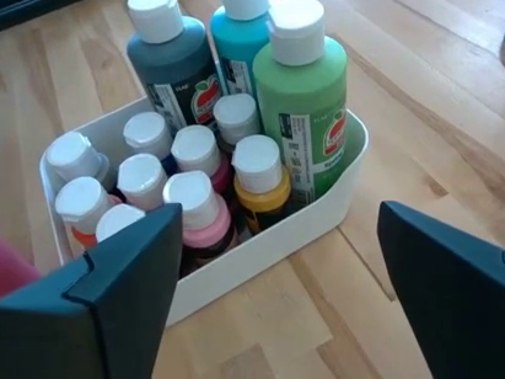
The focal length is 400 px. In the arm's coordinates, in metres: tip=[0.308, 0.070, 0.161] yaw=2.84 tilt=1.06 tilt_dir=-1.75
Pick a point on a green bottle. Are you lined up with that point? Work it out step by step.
Green bottle: pixel (299, 67)
Going straight down, the gripper lands at: (332, 366)
Error right in the picture ≈ 0.006 m, ignoring height (the point only appears left of the landing spot because of the viewpoint)
Error up in the picture ≈ 0.105 m
Picture right, in the arm's axes = (cos(yaw), sin(yaw)) = (cos(2.84), sin(2.84)) = (-0.955, 0.297)
Picture up, in the arm's axes = (-sin(yaw), cos(yaw)) = (-0.297, -0.955)
Move = error right × picture right + error up × picture up = 0.006 × (-0.955, 0.297) + 0.105 × (-0.297, -0.955) = (-0.037, -0.098) m
Target = tip + move = (0.308, 0.070) + (-0.037, -0.098) = (0.271, -0.028) m
Distance to move = √((-0.037)² + (-0.098)²) = 0.105 m
Lined up (within 0.02 m)? 0.105 ≥ 0.02, so no
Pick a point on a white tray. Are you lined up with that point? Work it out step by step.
White tray: pixel (272, 245)
Going straight down, the gripper lands at: (332, 366)
Error right in the picture ≈ -0.029 m
Error up in the picture ≈ 0.065 m
Picture right, in the arm's axes = (cos(yaw), sin(yaw)) = (cos(2.84), sin(2.84)) = (-0.955, 0.297)
Picture up, in the arm's axes = (-sin(yaw), cos(yaw)) = (-0.297, -0.955)
Move = error right × picture right + error up × picture up = -0.029 × (-0.955, 0.297) + 0.065 × (-0.297, -0.955) = (0.008, -0.071) m
Target = tip + move = (0.308, 0.070) + (0.008, -0.071) = (0.316, -0.001) m
Distance to move = √(0.008² + (-0.071)²) = 0.071 m
Lined up (within 0.02 m)? 0.071 ≥ 0.02, so no
